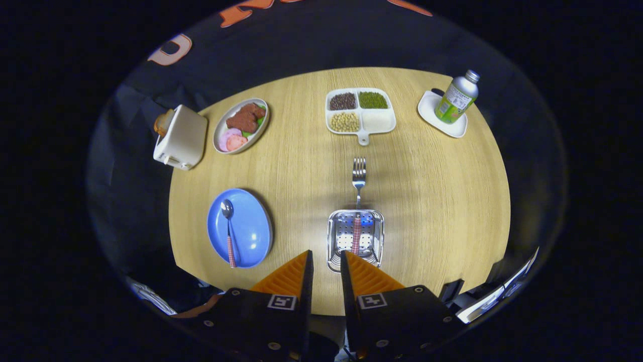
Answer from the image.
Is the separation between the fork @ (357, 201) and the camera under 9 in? No.
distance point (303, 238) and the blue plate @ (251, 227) The distance separating point (303, 238) and the blue plate @ (251, 227) is roughly 12.4 cm.
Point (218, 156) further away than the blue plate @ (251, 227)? Yes.
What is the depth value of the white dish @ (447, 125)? Relative to the camera, the white dish @ (447, 125) sits at a depth of 28.8 cm.
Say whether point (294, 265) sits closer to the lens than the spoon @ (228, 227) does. Yes.
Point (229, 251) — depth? Relative to the camera, point (229, 251) sits at a depth of 30.5 cm.
